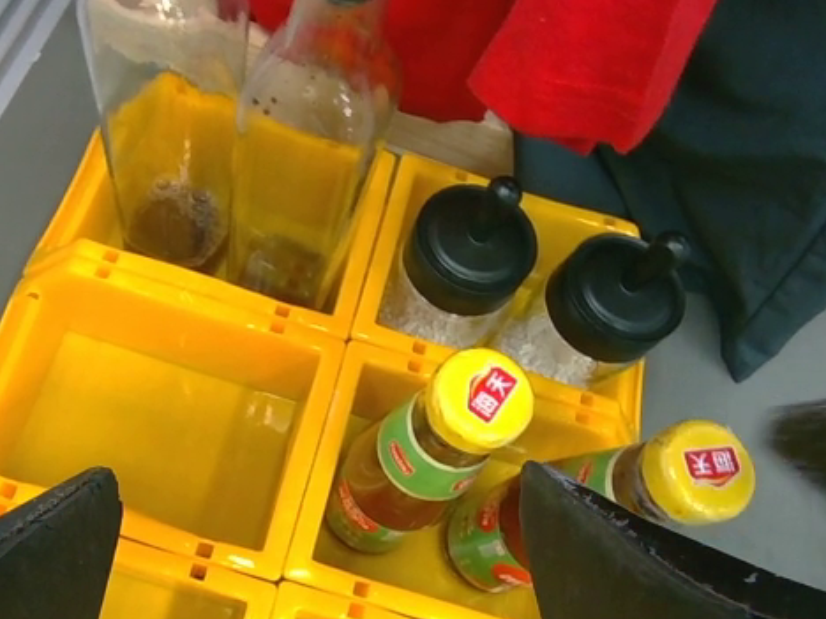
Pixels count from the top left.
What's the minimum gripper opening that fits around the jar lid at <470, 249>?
About 6.4 centimetres.
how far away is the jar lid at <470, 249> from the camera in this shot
About 32.6 centimetres.
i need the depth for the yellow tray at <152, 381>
About 39.8 centimetres.
